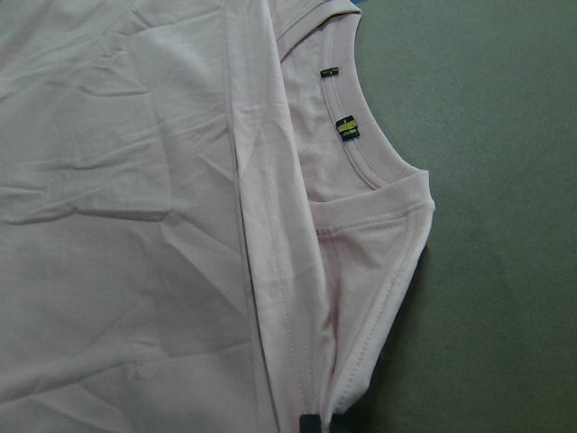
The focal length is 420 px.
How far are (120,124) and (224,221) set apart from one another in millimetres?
131

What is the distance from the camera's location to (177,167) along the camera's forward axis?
0.286 meters

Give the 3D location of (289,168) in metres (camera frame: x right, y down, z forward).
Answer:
(0.000, -0.028, 0.252)

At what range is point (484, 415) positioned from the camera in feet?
0.606

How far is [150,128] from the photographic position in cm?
30.9

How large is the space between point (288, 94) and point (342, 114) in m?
0.044

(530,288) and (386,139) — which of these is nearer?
(530,288)

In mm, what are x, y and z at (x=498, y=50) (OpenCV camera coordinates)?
(134, -106, 268)

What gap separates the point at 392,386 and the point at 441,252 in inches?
2.86

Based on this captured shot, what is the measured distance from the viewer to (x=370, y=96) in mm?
275

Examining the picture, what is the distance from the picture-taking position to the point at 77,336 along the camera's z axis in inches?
9.74

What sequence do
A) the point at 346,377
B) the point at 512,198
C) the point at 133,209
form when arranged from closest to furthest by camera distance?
the point at 346,377, the point at 512,198, the point at 133,209

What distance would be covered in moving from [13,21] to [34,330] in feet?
1.083

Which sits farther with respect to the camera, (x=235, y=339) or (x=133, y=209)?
(x=133, y=209)

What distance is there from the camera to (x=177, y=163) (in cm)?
28.7

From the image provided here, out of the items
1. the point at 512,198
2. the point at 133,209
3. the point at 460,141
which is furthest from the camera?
the point at 133,209

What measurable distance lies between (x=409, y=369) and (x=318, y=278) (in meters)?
0.061

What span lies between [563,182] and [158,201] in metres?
0.238

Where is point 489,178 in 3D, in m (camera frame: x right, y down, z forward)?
(0.111, -0.021, 0.231)

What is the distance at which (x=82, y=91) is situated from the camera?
345 millimetres

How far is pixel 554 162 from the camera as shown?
0.745 ft

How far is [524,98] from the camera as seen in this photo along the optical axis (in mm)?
249

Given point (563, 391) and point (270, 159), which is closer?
point (563, 391)
